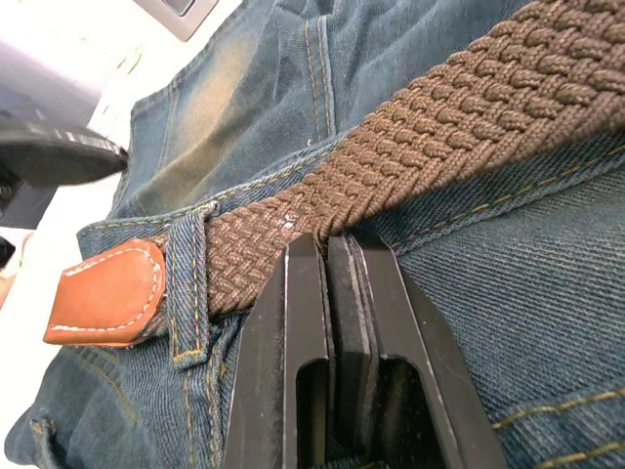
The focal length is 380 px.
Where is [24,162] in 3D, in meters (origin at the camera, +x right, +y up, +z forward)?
(-0.118, 0.028, 0.157)

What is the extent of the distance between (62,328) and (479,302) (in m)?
0.120

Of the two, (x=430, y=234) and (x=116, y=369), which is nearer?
(x=430, y=234)

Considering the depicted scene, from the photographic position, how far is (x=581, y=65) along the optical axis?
6.8cm

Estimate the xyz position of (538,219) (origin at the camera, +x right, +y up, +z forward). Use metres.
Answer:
(0.047, 0.002, 0.078)

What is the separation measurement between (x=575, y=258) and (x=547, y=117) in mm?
27

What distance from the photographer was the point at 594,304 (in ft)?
0.219

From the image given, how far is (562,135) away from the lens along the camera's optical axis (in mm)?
68

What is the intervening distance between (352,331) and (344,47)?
0.448 ft

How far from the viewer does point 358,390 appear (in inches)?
2.39

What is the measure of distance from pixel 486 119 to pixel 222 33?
0.337 metres

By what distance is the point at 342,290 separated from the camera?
70mm

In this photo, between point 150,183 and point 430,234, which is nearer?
point 430,234

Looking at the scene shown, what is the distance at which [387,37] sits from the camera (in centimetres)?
14.6

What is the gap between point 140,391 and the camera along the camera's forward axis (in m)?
0.114

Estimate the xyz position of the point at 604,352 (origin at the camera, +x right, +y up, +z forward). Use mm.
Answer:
(51, -21, 65)

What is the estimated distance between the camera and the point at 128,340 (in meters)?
0.112

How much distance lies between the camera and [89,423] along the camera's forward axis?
13.6 cm

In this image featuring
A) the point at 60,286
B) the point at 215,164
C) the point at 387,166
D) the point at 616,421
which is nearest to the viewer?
the point at 616,421

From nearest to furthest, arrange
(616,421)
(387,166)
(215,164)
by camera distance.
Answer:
(616,421) → (387,166) → (215,164)

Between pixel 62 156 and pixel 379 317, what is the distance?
16.0cm

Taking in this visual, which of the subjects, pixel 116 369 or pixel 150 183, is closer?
pixel 116 369

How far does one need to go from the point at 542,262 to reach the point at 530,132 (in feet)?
0.082
